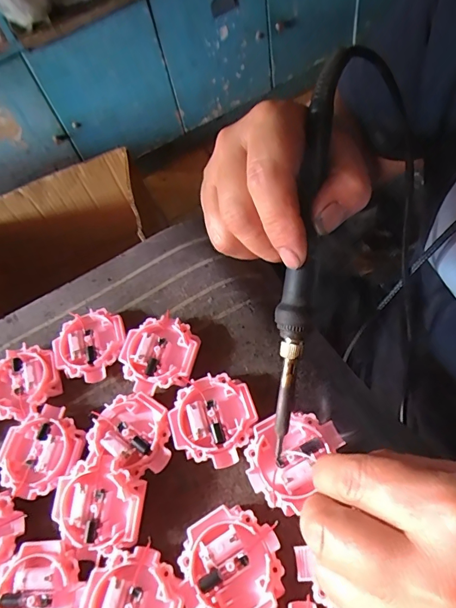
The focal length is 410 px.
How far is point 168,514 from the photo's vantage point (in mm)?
241

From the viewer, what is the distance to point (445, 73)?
0.820ft

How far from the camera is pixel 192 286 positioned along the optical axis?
1.036ft

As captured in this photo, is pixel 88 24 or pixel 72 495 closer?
pixel 72 495

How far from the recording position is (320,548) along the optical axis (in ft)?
0.515

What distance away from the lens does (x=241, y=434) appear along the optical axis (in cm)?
24.4

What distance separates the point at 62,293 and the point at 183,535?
0.676 ft

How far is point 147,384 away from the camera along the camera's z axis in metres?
0.275

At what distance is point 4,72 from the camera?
1031mm

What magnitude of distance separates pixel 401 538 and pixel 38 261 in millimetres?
810

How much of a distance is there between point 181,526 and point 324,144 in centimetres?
22.3

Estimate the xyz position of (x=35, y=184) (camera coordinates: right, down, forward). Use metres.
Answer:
(-0.324, -0.201, 0.697)

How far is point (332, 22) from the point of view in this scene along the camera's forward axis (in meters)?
1.358

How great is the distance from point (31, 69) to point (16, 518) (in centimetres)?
110.0

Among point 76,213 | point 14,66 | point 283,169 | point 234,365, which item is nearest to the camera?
point 283,169

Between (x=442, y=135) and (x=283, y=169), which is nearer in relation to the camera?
(x=283, y=169)

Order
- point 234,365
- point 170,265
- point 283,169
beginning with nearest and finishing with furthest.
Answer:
point 283,169
point 234,365
point 170,265

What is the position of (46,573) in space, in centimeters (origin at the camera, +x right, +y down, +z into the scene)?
(-9.8, 14.5, 22.3)

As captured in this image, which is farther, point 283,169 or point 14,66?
point 14,66

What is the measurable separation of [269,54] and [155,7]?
39.1 centimetres

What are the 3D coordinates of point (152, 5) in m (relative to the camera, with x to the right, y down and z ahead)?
(-0.203, -0.799, 1.109)

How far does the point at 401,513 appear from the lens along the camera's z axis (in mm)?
148

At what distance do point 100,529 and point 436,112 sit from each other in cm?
31.8
